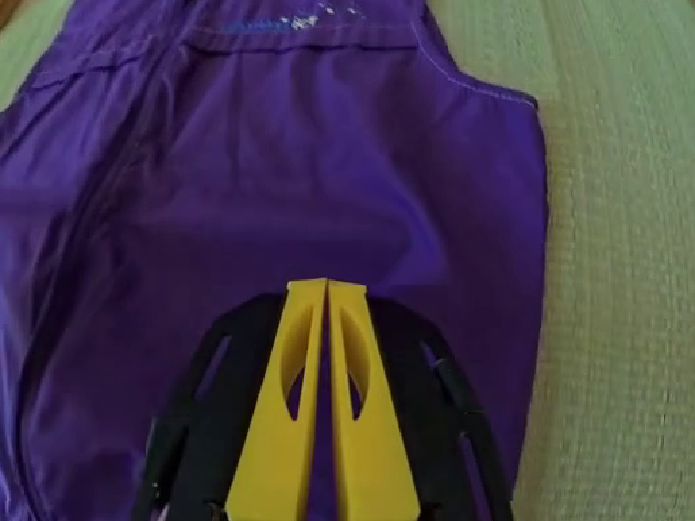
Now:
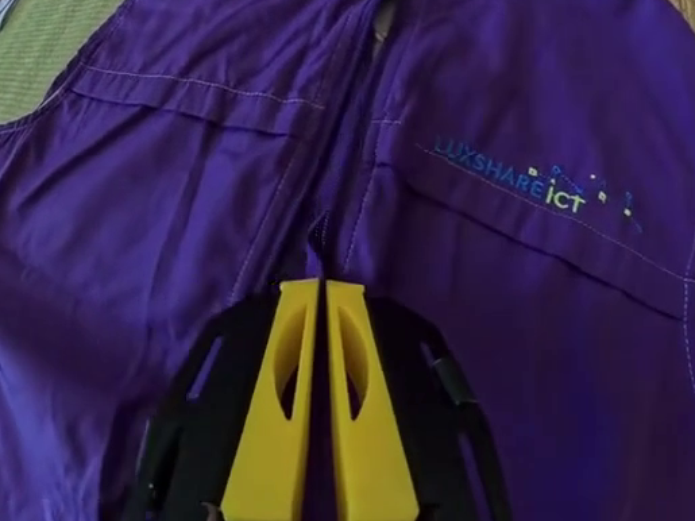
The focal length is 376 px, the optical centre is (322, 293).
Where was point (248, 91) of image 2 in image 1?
[128, 46]
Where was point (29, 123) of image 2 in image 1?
[2, 116]
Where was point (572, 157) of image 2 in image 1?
[309, 0]
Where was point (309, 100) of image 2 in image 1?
[156, 34]
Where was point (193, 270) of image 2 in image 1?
[101, 138]
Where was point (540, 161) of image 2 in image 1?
[287, 10]
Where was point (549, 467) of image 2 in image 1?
[332, 151]
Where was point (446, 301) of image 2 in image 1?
[236, 89]
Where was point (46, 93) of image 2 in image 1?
[13, 98]
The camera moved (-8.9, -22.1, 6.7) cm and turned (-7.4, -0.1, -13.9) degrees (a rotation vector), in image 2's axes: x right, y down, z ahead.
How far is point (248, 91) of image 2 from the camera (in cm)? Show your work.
Match in image 1: (128, 46)
Lens distortion: too large to triangulate
Depth: about 21.8 cm
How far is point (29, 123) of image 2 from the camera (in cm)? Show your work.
Match in image 1: (2, 116)
Lens distortion: too large to triangulate
Depth: about 24.8 cm
